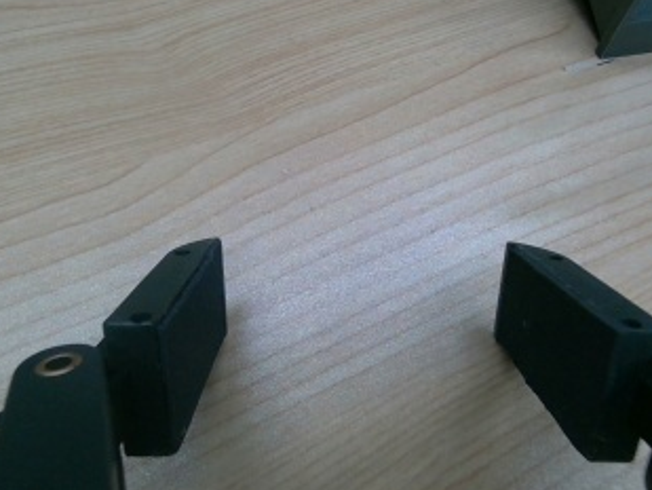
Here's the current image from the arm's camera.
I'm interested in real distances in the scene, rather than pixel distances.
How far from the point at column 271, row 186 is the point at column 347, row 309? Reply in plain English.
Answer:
The vector from the point at column 347, row 309 to the point at column 271, row 186 has a length of 4.2 cm.
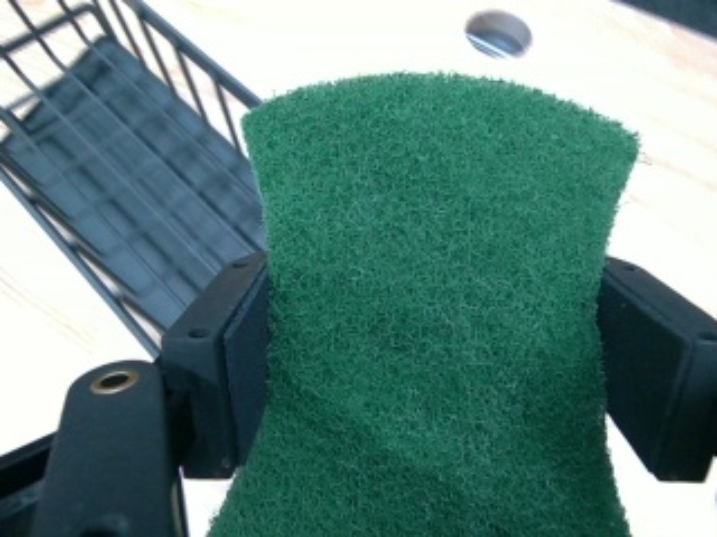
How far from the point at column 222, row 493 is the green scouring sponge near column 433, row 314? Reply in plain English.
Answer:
The vector from the green scouring sponge near column 433, row 314 to the point at column 222, row 493 has a length of 19.7 cm.
